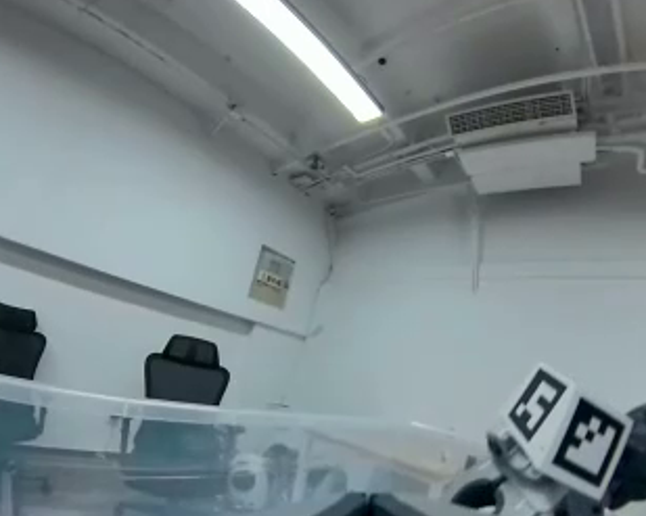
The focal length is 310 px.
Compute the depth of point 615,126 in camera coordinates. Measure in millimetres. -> Roughly 1575 millimetres.
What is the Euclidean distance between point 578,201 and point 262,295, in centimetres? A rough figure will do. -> Roughly 289 centimetres.
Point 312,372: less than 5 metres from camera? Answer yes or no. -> Yes.
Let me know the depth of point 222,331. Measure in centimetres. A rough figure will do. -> Roughly 279 centimetres.
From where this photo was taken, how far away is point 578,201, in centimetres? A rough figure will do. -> Roughly 210 centimetres.
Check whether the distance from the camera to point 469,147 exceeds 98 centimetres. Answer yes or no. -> Yes.
